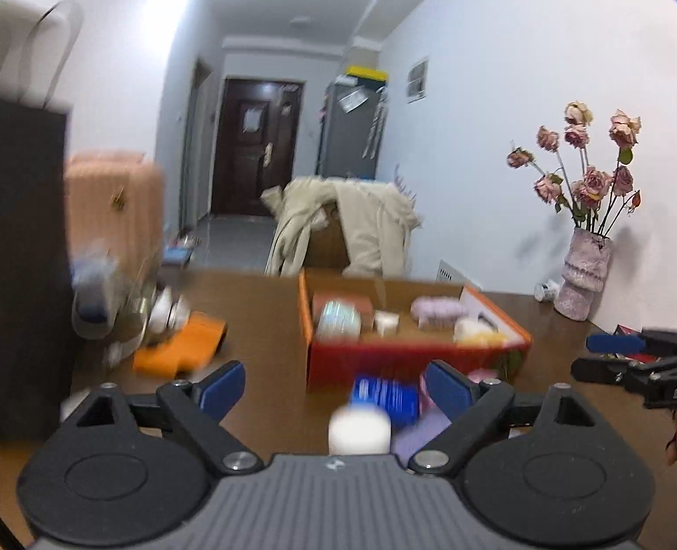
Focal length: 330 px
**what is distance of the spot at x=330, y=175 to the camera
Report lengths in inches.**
around 119.4 inches

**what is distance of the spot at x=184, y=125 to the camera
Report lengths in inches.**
around 112.3 inches

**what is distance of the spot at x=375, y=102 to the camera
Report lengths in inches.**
around 110.5 inches

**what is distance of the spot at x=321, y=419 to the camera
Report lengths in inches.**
around 13.0 inches

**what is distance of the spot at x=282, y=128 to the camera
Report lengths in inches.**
around 170.7 inches

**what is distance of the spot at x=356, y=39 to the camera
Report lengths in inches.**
around 120.3 inches

